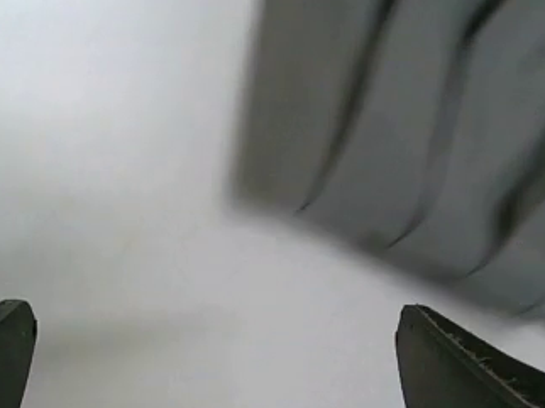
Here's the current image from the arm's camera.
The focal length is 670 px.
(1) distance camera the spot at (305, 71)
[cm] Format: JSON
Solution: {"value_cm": 29}
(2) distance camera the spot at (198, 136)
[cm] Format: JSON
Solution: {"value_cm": 29}
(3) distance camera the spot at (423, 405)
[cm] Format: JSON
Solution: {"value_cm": 13}
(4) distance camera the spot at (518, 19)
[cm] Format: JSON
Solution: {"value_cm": 33}
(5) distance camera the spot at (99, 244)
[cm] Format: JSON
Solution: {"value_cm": 27}
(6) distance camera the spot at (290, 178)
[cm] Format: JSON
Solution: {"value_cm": 29}
